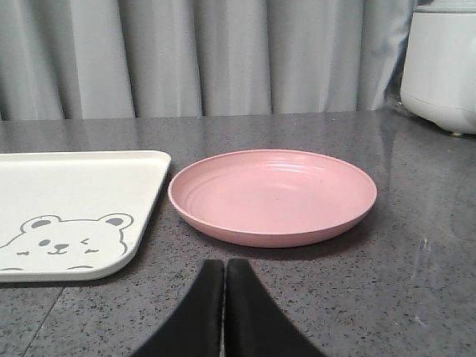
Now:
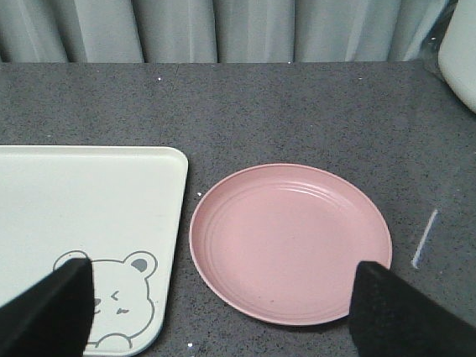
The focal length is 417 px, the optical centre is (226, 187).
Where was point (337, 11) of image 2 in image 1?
[307, 67]
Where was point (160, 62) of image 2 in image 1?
[150, 117]
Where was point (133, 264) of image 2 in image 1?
[107, 221]
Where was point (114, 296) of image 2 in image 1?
[84, 241]
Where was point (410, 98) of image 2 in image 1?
[381, 127]
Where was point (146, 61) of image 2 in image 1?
[137, 117]
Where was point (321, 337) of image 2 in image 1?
[310, 262]
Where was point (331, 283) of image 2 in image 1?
[318, 223]
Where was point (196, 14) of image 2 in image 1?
[182, 70]
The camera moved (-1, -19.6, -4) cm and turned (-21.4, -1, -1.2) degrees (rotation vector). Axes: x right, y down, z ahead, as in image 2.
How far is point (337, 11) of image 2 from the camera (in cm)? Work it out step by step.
Match in image 1: (307, 67)
Lens distortion: small
Corrected for the turn = (307, 67) rotated by (21.4, 1, 1.2) degrees = (337, -131)
Parallax in y = -131 − 11 = -142 px
Pixels from centre = -131 − 187 = -318 px
Depth = (focal length × move down − pixels from centre × move ahead) / parallax = (417 × (-19.6) − (-318) × (-4)) / (-142) = (-8173.2 − 1272) / (-142) = -9445.2 / (-142) = 66.5 cm
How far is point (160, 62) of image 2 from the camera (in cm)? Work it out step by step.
Match in image 1: (150, 117)
Lens distortion: small
Corrected for the turn = (150, 117) rotated by (21.4, 1, 1.2) degrees = (150, -64)
Parallax in y = -64 − 62 = -126 px
Pixels from centre = -64 − 187 = -251 px
Depth = (focal length × move down − pixels from centre × move ahead) / parallax = (417 × (-19.6) − (-251) × (-4)) / (-126) = (-8173.2 − 1004) / (-126) = -9177.2 / (-126) = 72.8 cm
